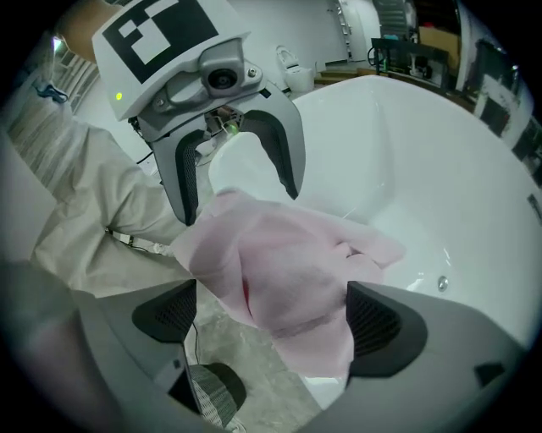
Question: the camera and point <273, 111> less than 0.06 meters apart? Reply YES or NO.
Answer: NO

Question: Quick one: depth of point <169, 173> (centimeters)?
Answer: 11.1 centimeters

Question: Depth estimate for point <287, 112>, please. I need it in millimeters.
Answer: 113 millimeters

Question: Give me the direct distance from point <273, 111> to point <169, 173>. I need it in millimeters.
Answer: 128 millimeters

